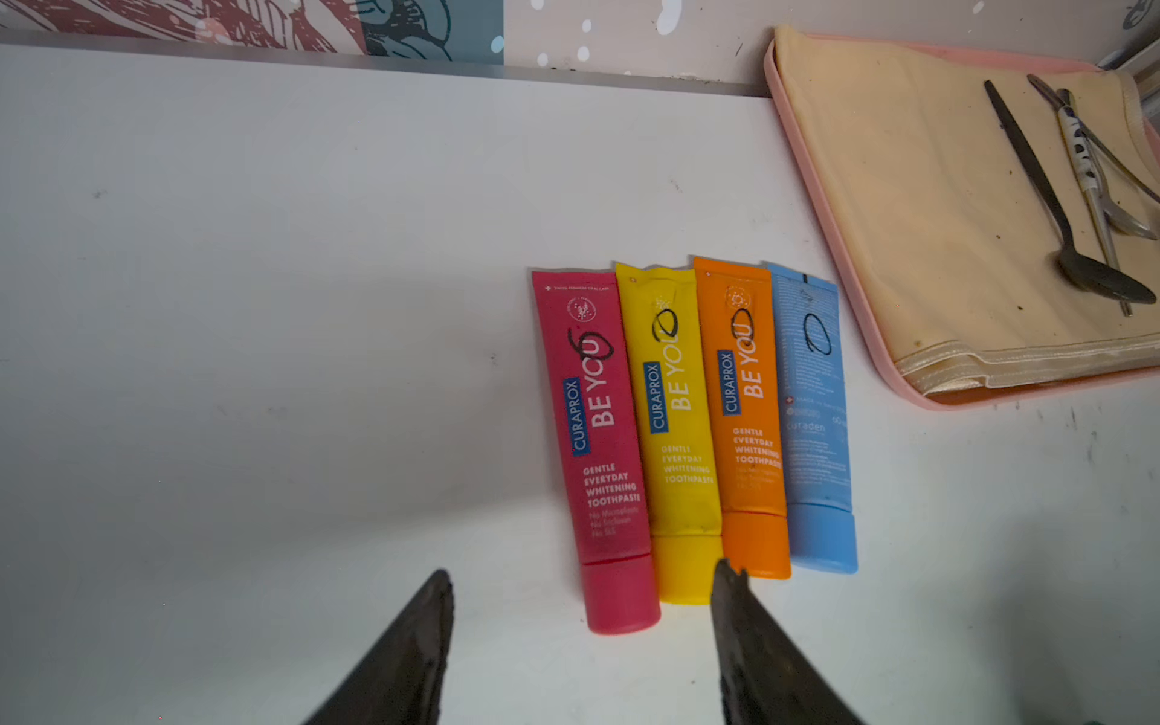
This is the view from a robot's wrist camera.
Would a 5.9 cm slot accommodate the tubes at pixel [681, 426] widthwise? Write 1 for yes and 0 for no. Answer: 1
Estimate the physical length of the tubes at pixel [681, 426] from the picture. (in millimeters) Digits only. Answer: 146
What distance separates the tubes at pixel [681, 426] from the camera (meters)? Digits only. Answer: 0.175
